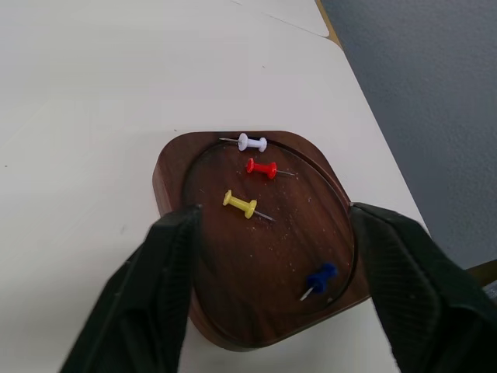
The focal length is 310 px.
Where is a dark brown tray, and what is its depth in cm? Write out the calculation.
Location: (256, 233)
Endpoints: (232, 131), (292, 335)
Span in the image = √((292 - 232)² + (335 - 131)²) = 213 px
True span ≈ 10.5 cm
Depth = focal length × true span / span in the image = 310 × 10.5 / 213 = 15.3 cm
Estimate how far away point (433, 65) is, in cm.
42.4
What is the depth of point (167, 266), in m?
0.065
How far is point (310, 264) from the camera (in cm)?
15.2
